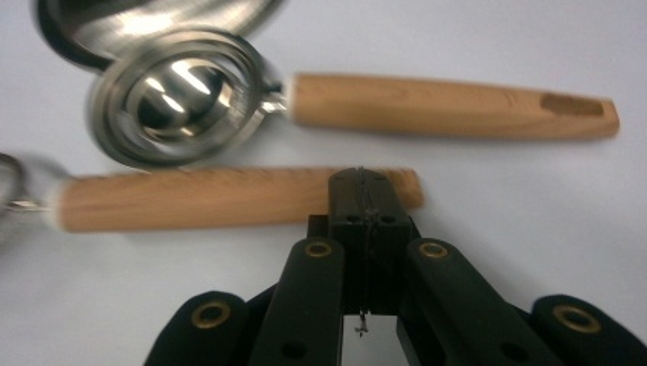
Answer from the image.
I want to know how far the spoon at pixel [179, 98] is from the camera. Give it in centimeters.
I'd estimate 13.7cm.
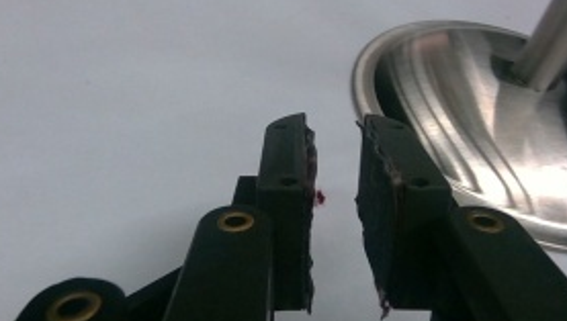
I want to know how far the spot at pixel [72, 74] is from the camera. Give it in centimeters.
I'd estimate 18.5cm.
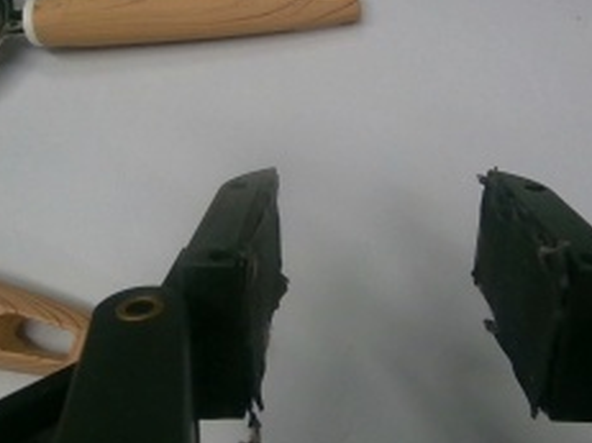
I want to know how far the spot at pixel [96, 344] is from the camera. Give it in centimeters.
I'd estimate 6.6cm.
